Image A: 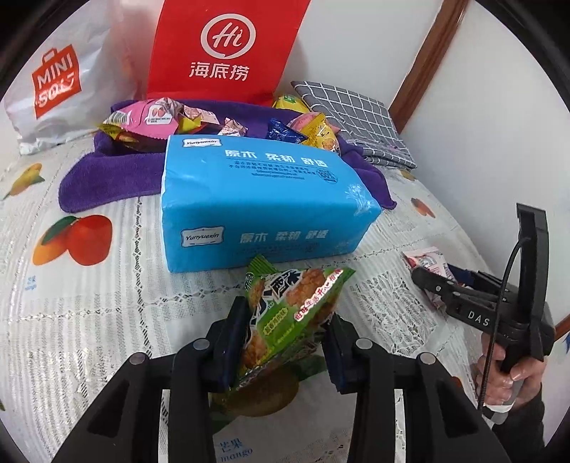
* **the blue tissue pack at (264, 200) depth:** 11.4 cm
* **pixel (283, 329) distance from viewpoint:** 7.6 cm
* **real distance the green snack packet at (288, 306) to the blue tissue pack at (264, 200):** 5.9 cm
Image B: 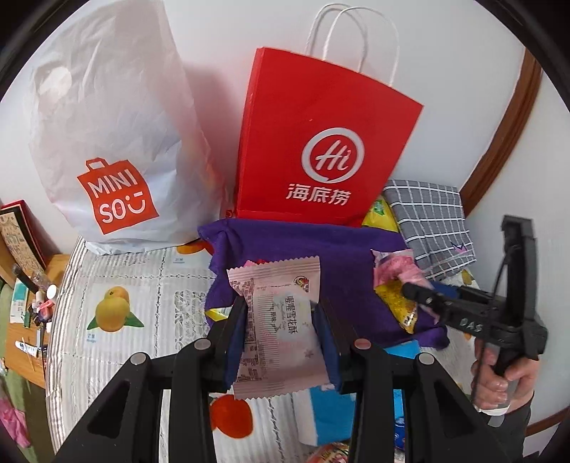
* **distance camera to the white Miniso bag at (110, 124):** 12.5 cm
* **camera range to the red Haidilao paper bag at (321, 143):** 23.9 cm
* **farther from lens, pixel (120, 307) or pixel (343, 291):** pixel (343, 291)
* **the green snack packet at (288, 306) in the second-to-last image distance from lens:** 8.1 cm
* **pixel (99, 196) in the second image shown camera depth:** 18.7 cm
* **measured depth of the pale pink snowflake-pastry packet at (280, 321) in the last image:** 10.4 cm
